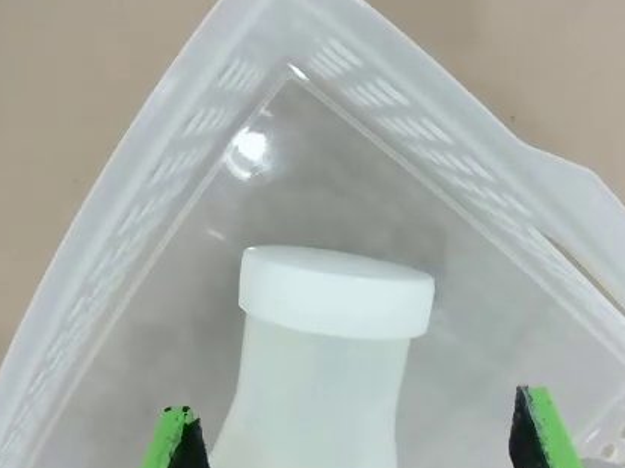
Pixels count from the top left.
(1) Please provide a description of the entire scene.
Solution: A pale, translucent plastic basket with slotted sides rests on a plain tan surface. Inside it is a translucent container with a wide white lid. Two gripper tips, coloured green and black, appear along the bottom edge of the view.
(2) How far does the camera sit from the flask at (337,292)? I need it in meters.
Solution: 0.121 m
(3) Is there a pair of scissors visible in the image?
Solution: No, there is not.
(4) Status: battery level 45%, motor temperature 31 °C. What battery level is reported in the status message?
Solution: The reported battery level is 45%.
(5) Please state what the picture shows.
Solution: The picture shows a translucent container with a white lid inside a pale plastic basket, with green-and-black gripper tips at the lower edge.
